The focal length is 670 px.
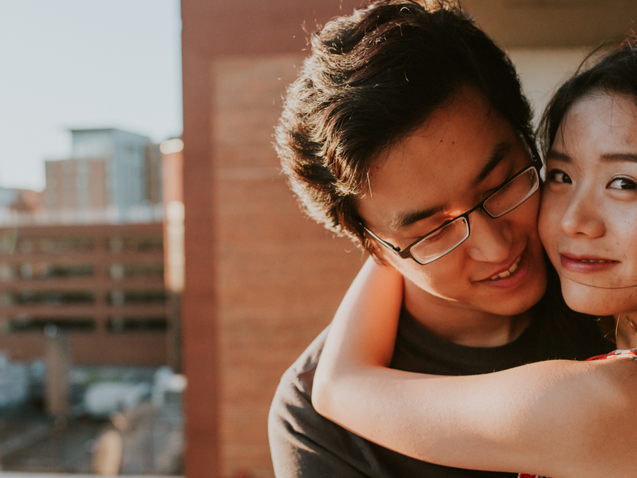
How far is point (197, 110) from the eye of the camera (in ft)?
34.9

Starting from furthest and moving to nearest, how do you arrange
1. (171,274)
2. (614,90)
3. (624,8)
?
(171,274) → (624,8) → (614,90)

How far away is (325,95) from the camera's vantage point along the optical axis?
99 cm

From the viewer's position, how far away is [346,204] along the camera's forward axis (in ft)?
3.51

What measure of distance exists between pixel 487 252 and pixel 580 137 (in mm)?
205

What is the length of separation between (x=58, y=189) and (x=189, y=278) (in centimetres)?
3418

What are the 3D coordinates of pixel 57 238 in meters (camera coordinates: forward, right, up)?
(38.32, -14.94, 0.01)

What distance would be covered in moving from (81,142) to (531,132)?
43926 mm

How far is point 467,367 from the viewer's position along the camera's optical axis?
115 centimetres

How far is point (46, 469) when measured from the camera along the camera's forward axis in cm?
1635

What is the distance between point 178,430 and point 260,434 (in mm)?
7864

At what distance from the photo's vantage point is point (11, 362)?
119 ft

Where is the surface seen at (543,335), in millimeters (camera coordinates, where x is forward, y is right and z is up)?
(1203, 404, -174)

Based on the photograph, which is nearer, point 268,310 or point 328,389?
point 328,389

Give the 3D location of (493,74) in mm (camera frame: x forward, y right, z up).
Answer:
(1043, 269, 252)

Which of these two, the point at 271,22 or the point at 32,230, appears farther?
the point at 32,230

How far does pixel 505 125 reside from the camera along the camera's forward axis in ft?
3.42

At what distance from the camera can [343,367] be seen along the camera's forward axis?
1.05m

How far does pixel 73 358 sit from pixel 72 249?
6.32m

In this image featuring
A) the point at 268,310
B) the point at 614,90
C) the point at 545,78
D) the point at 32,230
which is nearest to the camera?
the point at 614,90

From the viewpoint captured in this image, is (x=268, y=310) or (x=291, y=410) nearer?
(x=291, y=410)

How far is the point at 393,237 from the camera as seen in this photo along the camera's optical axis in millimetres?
1049

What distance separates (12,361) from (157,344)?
25.9 feet
